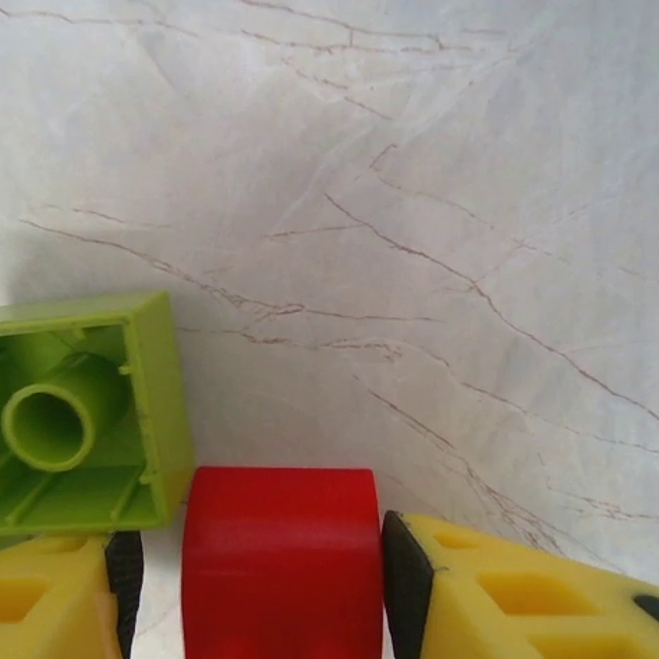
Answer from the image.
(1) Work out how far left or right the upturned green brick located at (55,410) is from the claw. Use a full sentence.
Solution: The left/right displacement of the upturned green brick located at (55,410) relative to the tool tip is 0.032 metres to the left.
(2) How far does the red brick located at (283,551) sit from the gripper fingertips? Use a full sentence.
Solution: The red brick located at (283,551) is located 0.011 metres from the end effector's fingertips.
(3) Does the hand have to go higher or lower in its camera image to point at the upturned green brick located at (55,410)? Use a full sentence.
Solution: For the jaws to point directly at the upturned green brick located at (55,410), the camera frame direction is up.
